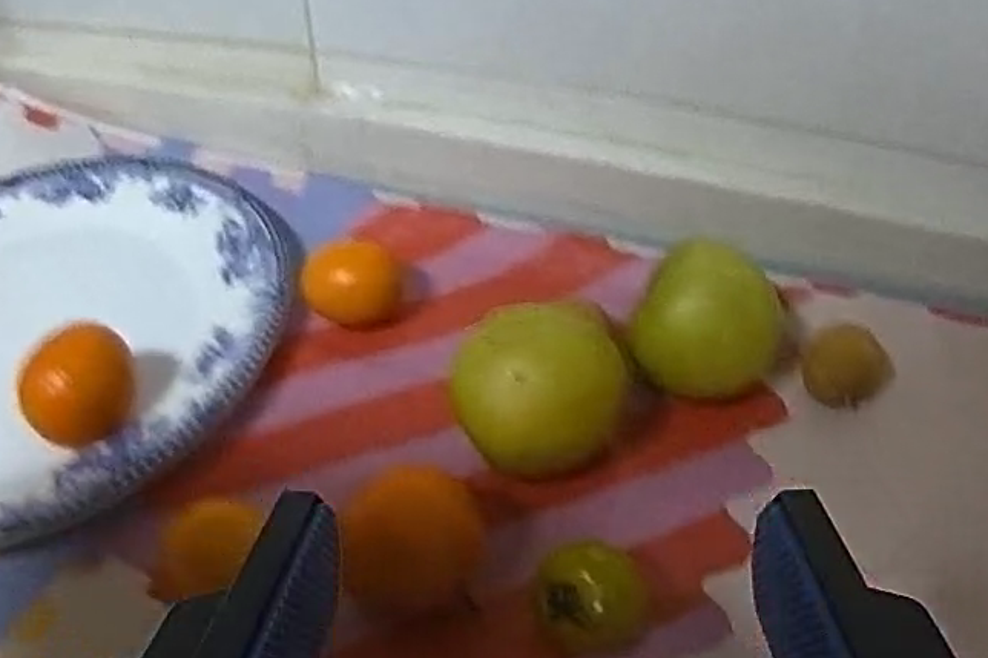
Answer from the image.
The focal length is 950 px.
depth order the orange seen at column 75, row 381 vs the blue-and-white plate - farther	The blue-and-white plate
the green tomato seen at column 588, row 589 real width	28 mm
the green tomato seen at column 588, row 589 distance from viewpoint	219 mm
